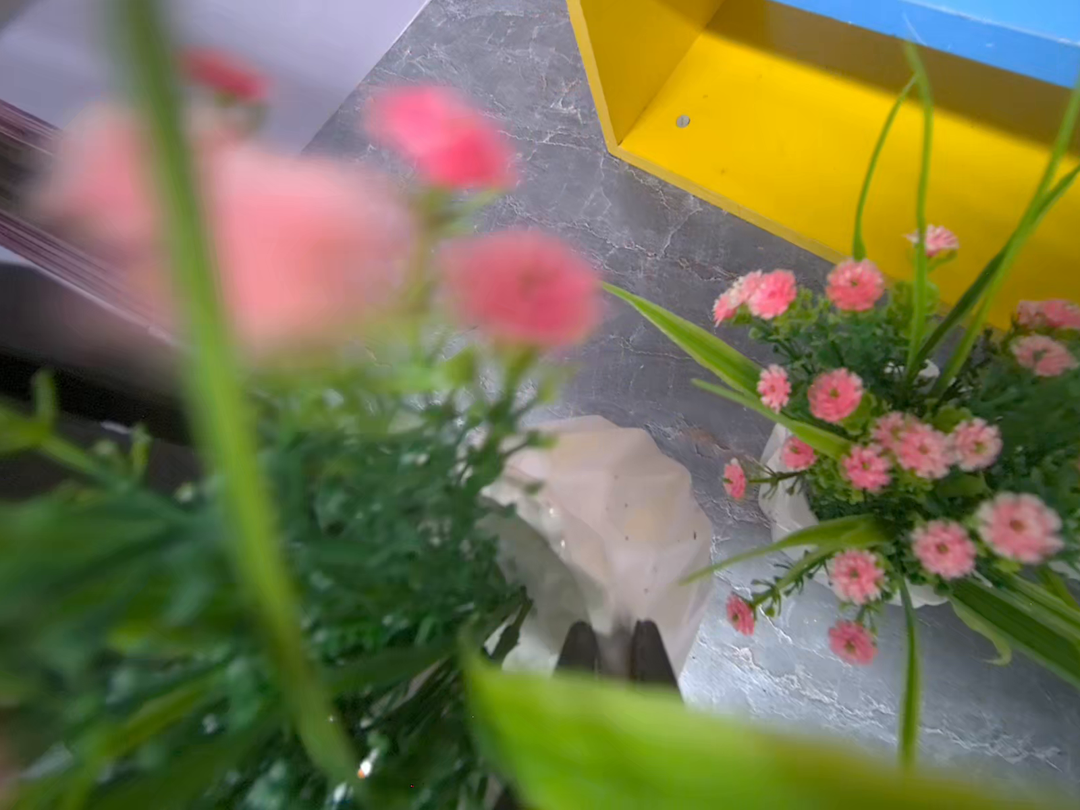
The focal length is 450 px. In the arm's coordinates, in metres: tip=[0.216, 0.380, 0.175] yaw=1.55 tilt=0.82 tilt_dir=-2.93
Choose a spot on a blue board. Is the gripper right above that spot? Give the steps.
Blue board: at (1028, 38)
Where the gripper would land: (609, 652)
Offset right in the image ≈ 0.120 m
Offset up in the image ≈ 0.153 m
Image right, in the arm's axes = (cos(yaw), sin(yaw)) = (cos(1.55), sin(1.55)) = (0.021, 1.000)
Image up, in the arm's axes = (-sin(yaw), cos(yaw)) = (-1.000, 0.021)
Move = offset right × image right + offset up × image up = 0.120 × (0.021, 1.000) + 0.153 × (-1.000, 0.021) = (-0.150, 0.123) m
Goal = tip + move = (0.216, 0.380) + (-0.150, 0.123) = (0.066, 0.503) m
Distance to move = √((-0.150)² + 0.123²) = 0.194 m
Lined up (within 0.02 m)? 0.194 ≥ 0.02, so no
